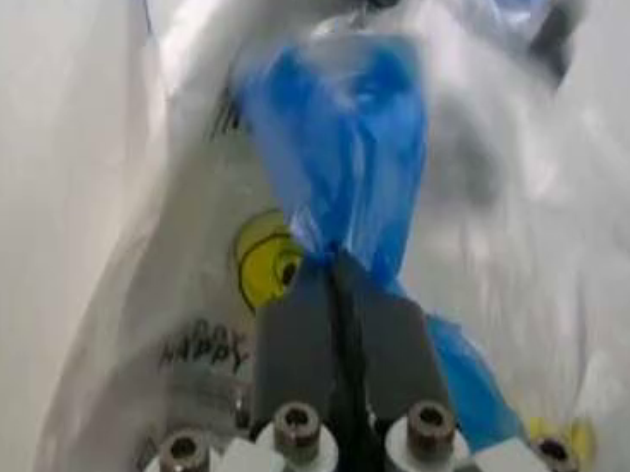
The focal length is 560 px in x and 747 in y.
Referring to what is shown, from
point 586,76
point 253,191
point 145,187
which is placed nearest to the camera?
point 145,187

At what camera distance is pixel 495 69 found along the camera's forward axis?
0.39 m

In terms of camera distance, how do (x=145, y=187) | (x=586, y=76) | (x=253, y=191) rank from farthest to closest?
1. (x=586, y=76)
2. (x=253, y=191)
3. (x=145, y=187)

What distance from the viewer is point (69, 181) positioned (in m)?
0.35

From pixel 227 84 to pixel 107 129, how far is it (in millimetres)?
95

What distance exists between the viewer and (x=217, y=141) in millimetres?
327

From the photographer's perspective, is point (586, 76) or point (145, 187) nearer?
point (145, 187)

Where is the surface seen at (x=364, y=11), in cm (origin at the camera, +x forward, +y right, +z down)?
(36.0, 3.1, -10.5)

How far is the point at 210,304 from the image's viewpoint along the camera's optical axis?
37.9 centimetres

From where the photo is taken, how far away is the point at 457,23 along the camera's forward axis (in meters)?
0.39

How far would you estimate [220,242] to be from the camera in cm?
36.9

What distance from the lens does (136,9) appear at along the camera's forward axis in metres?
0.34

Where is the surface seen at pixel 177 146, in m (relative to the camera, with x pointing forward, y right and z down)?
(0.275, -0.068, -0.033)

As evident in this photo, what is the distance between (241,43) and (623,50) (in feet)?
1.18

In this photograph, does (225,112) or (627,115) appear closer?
(225,112)

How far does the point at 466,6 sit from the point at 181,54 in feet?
0.70

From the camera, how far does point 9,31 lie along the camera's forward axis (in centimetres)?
31.8

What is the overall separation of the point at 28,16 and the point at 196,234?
0.444ft

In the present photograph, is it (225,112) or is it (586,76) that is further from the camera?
(586,76)

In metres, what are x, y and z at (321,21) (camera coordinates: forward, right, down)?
(0.353, 0.004, -0.099)

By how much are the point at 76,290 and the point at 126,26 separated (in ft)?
0.44

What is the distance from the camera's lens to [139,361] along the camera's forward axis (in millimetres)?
336

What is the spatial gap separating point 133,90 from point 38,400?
0.17 metres
